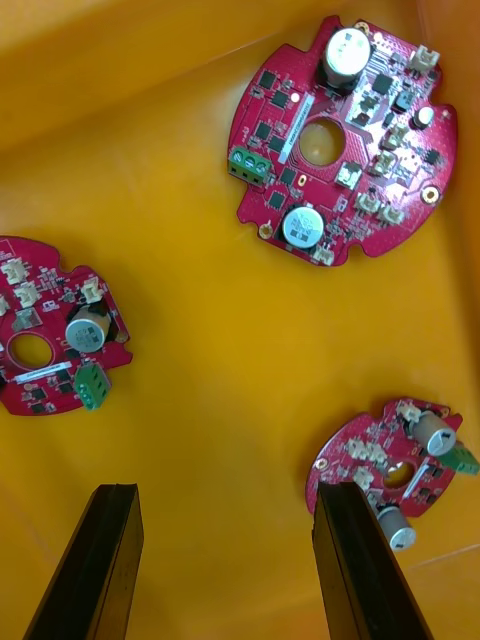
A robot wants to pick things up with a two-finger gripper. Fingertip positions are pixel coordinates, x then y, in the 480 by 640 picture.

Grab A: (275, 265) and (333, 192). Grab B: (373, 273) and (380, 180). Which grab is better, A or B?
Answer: A

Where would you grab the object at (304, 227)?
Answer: [[299, 273], [302, 181]]

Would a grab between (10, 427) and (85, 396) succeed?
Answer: No

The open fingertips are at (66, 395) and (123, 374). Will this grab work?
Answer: Yes

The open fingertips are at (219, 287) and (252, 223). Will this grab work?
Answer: No

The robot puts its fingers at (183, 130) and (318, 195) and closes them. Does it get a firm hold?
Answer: No

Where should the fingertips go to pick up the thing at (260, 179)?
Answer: [[232, 205], [265, 130]]

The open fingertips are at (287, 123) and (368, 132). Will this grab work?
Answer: No

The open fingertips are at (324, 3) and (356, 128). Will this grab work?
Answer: Yes

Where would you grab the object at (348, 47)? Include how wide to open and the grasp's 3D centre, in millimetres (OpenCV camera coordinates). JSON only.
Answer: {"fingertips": [[295, 45], [384, 91]], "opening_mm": 39, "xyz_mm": [42, -93, 150]}

